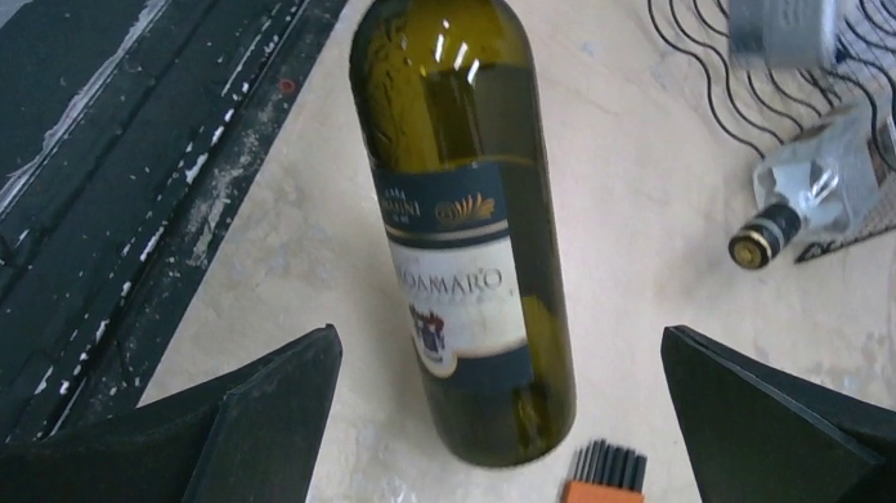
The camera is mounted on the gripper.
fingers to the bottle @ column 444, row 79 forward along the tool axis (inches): 4
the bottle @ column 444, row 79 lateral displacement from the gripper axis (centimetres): 2 left
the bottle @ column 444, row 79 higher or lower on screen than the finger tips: higher
